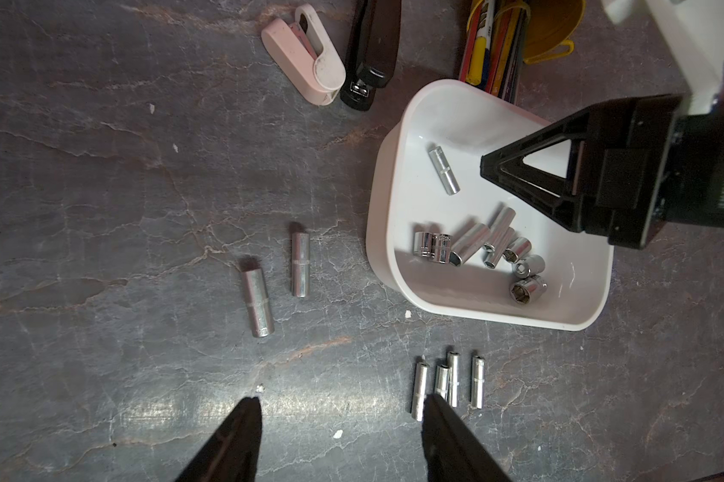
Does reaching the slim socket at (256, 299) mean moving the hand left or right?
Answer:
left
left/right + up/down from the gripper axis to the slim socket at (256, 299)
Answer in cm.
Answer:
left 6.3 cm; down 4.1 cm
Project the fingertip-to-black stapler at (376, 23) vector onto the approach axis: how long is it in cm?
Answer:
20.7 cm
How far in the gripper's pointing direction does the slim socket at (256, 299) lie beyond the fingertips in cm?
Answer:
11.3 cm
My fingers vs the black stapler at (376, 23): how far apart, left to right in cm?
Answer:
right 2.7 cm
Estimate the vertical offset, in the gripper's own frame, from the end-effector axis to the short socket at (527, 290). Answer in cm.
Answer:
down 8.7 cm
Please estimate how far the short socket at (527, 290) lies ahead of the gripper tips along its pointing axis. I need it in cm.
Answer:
18.8 cm
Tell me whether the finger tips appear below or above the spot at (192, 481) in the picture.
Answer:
above
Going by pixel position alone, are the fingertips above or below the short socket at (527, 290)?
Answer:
below
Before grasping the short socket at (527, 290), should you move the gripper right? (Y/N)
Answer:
Y
